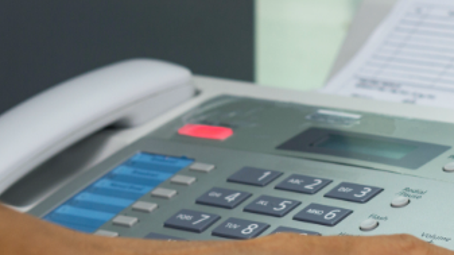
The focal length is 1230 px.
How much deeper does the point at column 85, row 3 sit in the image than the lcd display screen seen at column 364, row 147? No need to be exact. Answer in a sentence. Depth difference is 225mm.
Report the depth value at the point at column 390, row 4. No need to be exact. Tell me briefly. Close to 774mm.
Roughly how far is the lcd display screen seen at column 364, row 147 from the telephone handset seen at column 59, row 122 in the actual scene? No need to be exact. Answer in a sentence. I get 160mm.
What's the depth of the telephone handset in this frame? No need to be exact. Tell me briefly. 630mm.
